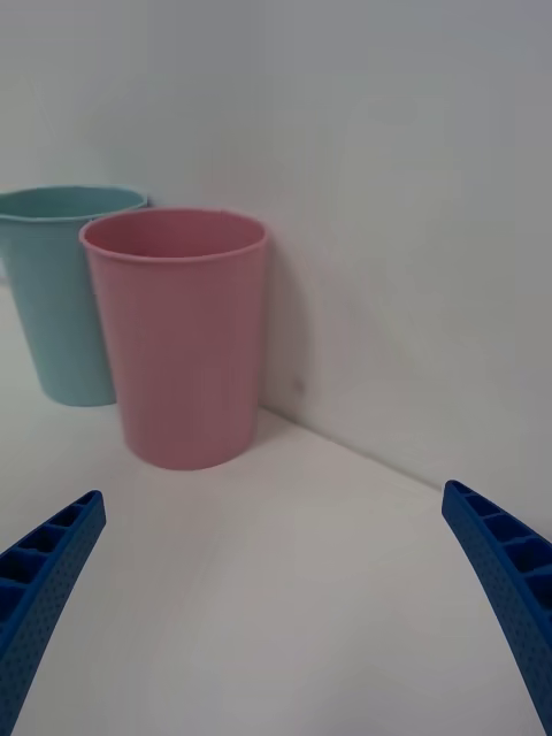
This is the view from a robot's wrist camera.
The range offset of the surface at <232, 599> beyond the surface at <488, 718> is 2 in.
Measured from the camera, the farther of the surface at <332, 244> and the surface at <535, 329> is the surface at <332, 244>.
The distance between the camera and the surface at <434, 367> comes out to 16 in.
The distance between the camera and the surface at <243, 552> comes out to 15 in.
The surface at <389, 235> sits 15 in from the camera.
